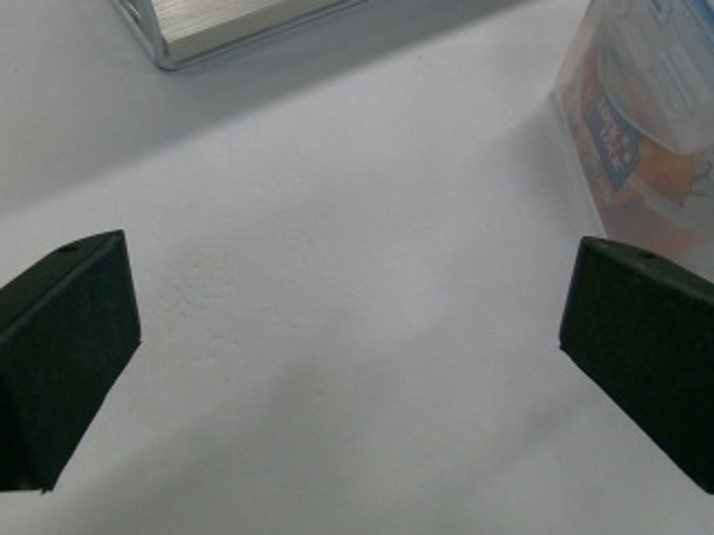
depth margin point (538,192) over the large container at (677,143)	4.1 cm
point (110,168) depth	17.5 cm
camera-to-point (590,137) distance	17.8 cm
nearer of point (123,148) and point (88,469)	point (88,469)
